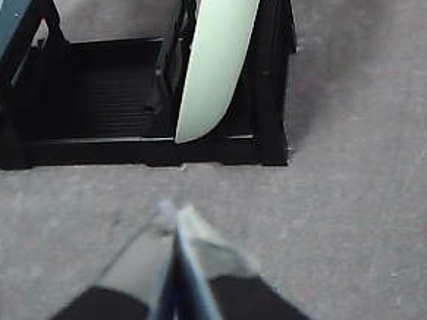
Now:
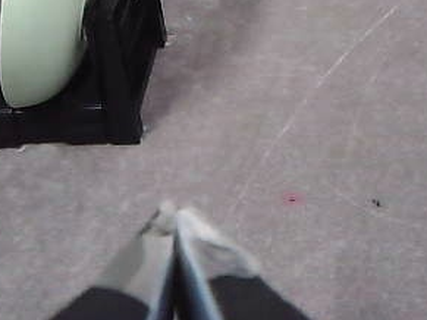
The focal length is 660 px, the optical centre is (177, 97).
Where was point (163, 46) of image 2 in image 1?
[295, 52]
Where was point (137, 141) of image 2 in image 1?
[284, 163]
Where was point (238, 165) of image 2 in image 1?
[381, 192]
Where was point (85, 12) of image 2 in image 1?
[244, 68]
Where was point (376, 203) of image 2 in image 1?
out of view
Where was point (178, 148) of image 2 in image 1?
[324, 172]
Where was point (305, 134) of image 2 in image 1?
out of view
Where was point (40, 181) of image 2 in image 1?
[205, 203]
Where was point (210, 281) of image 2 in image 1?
on the gripper
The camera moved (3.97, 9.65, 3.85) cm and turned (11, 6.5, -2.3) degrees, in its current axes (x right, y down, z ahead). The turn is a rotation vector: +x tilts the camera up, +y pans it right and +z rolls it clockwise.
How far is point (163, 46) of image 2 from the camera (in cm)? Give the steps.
Match in image 1: (295, 52)
Lens distortion: small
Without the rotation = (295, 52) rotated by (-11, -6.5, 2.3) degrees = (218, 182)
Parallax in y = 182 - 46 = 136 px
Pixels from centre = 182 - 97 = 85 px
Depth = (focal length * move down - pixels from centre * move ahead) / parallax = (660 * 9.65 - 85 * 3.85) / 136 = (6369 - 327.25) / 136 = 6041.75 / 136 = 44.4 cm
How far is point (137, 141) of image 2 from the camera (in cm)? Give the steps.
Match in image 1: (284, 163)
Lens distortion: small
Without the rotation = (284, 163) rotated by (-11, -6.5, 2.3) degrees = (205, 297)
Parallax in y = 297 - 141 = 156 px
Pixels from centre = 297 - 97 = 200 px
Depth = (focal length * move down - pixels from centre * move ahead) / parallax = (660 * 9.65 - 200 * 3.85) / 156 = (6369 - 770) / 156 = 5599 / 156 = 35.9 cm
